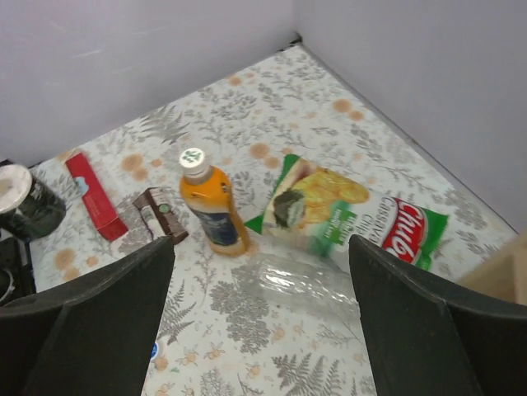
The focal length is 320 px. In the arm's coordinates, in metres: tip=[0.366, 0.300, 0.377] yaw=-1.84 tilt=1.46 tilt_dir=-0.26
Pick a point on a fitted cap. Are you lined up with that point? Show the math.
Fitted cap: at (195, 157)
Going straight down, the gripper lands at: (291, 356)
Gap right in the image ≈ -0.089 m
Gap up in the image ≈ 0.171 m
Image right, in the arm's axes = (cos(yaw), sin(yaw)) = (cos(-1.84), sin(-1.84)) = (-0.266, -0.964)
Image up, in the arm's axes = (-sin(yaw), cos(yaw)) = (0.964, -0.266)
Move = gap right × image right + gap up × image up = -0.089 × (-0.266, -0.964) + 0.171 × (0.964, -0.266) = (0.189, 0.040) m
New position = tip + move = (0.366, 0.300) + (0.189, 0.040) = (0.555, 0.340) m
Length of the move = √(0.189² + 0.040²) = 0.193 m
Lined up (within 0.02 m)? 0.193 ≥ 0.02, so no
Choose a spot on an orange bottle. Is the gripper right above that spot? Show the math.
Orange bottle: at (212, 206)
Going straight down, the gripper lands at: (291, 356)
Gap right in the image ≈ -0.083 m
Gap up in the image ≈ 0.145 m
Image right, in the arm's axes = (cos(yaw), sin(yaw)) = (cos(-1.84), sin(-1.84)) = (-0.266, -0.964)
Image up, in the arm's axes = (-sin(yaw), cos(yaw)) = (0.964, -0.266)
Move = gap right × image right + gap up × image up = -0.083 × (-0.266, -0.964) + 0.145 × (0.964, -0.266) = (0.162, 0.041) m
New position = tip + move = (0.366, 0.300) + (0.162, 0.041) = (0.528, 0.341) m
Length of the move = √(0.162² + 0.041²) = 0.167 m
Lined up (within 0.02 m)? 0.167 ≥ 0.02, so no
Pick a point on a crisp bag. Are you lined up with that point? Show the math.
Crisp bag: at (329, 206)
Going straight down, the gripper lands at: (291, 356)
Gap right in the image ≈ 0.064 m
Gap up in the image ≈ 0.173 m
Image right, in the arm's axes = (cos(yaw), sin(yaw)) = (cos(-1.84), sin(-1.84)) = (-0.266, -0.964)
Image up, in the arm's axes = (-sin(yaw), cos(yaw)) = (0.964, -0.266)
Move = gap right × image right + gap up × image up = 0.064 × (-0.266, -0.964) + 0.173 × (0.964, -0.266) = (0.150, -0.108) m
New position = tip + move = (0.366, 0.300) + (0.150, -0.108) = (0.516, 0.192) m
Length of the move = √(0.150² + (-0.108)²) = 0.185 m
Lined up (within 0.02 m)? 0.185 ≥ 0.02, so no
